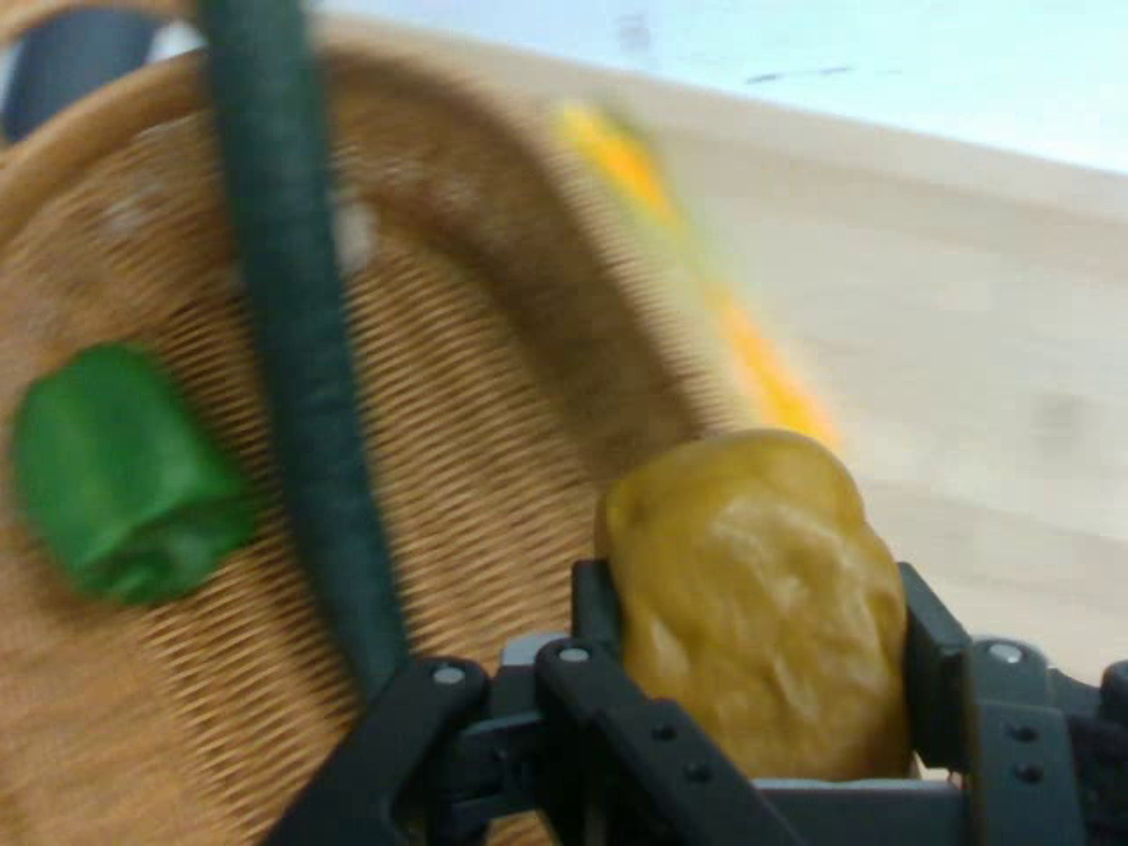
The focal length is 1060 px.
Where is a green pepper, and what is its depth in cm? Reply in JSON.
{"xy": [134, 501], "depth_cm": 35.0}
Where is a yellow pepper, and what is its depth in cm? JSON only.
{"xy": [758, 582], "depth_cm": 15.5}
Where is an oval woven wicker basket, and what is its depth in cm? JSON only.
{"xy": [531, 360], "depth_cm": 40.9}
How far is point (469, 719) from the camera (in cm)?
13.1
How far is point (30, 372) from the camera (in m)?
0.41
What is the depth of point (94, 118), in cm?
38.4
